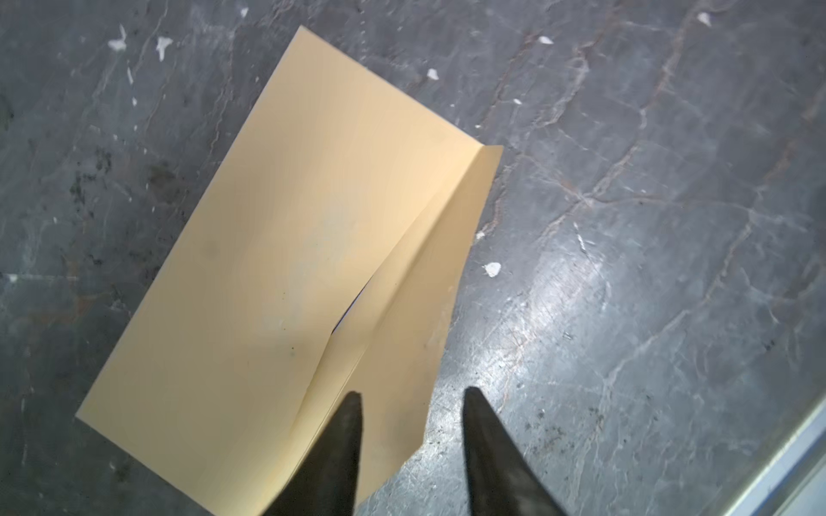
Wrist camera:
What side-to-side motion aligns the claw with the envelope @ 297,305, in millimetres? Left by 57 millimetres
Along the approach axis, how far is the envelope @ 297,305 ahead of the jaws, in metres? 0.058 metres
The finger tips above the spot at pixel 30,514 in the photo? Yes
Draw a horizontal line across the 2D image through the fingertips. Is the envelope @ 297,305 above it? Yes
